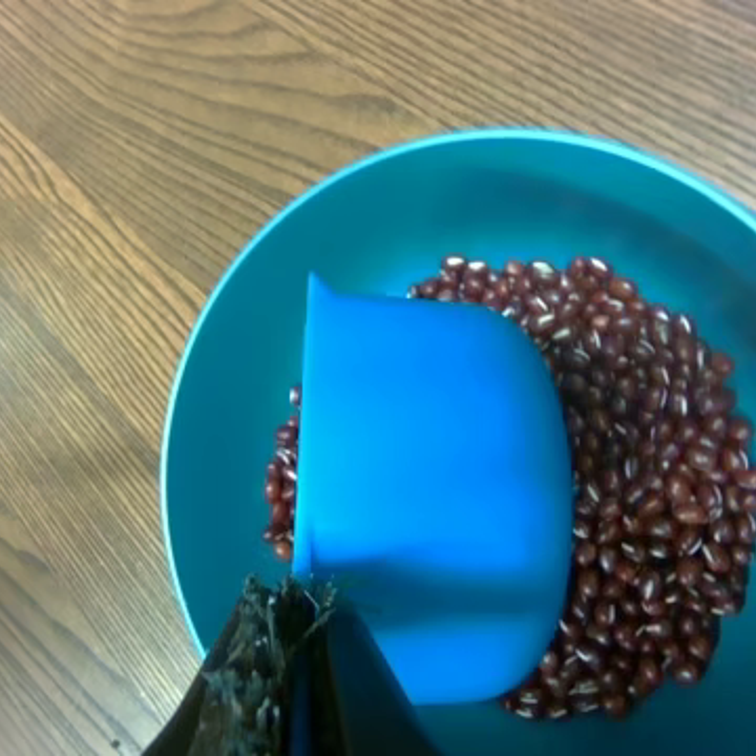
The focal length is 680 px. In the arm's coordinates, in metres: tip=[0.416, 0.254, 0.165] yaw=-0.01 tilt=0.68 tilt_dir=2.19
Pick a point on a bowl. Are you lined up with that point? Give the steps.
Bowl: pixel (494, 196)
Going straight down, the gripper lands at: (516, 518)
Gap right in the picture: about 0.009 m (measured in the arm's xy plane; from this camera angle, the point appears left of the landing spot)
Gap up in the picture: about 0.091 m
Picture right, in the arm's axes = (cos(yaw), sin(yaw)) = (cos(-0.01), sin(-0.01)) = (1.000, -0.010)
Picture up, in the arm's axes = (-sin(yaw), cos(yaw)) = (0.010, 1.000)
Move = gap right * picture right + gap up * picture up = 0.009 * (1.000, -0.010) + 0.091 * (0.010, 1.000) = (0.010, 0.091) m
New position = tip + move = (0.416, 0.254) + (0.010, 0.091) = (0.426, 0.345) m
Length of the move = sqrt(0.010^2 + 0.091^2) = 0.092 m
Lined up (within 0.02 m)? 0.092 >= 0.02, so no
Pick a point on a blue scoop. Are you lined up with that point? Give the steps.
Blue scoop: pixel (433, 490)
Going straight down, the gripper lands at: (516, 518)
Gap right in the picture: about 0.012 m (measured in the arm's xy plane; from this camera angle, the point appears left of the landing spot)
Gap up in the picture: about 0.018 m
Picture right, in the arm's axes = (cos(yaw), sin(yaw)) = (cos(-0.01), sin(-0.01)) = (1.000, -0.010)
Picture up, in the arm's axes = (-sin(yaw), cos(yaw)) = (0.010, 1.000)
Move = gap right * picture right + gap up * picture up = 0.012 * (1.000, -0.010) + 0.018 * (0.010, 1.000) = (0.012, 0.018) m
New position = tip + move = (0.416, 0.254) + (0.012, 0.018) = (0.428, 0.272) m
Length of the move = sqrt(0.012^2 + 0.018^2) = 0.022 m
Lined up (within 0.02 m)? 0.022 >= 0.02, so no
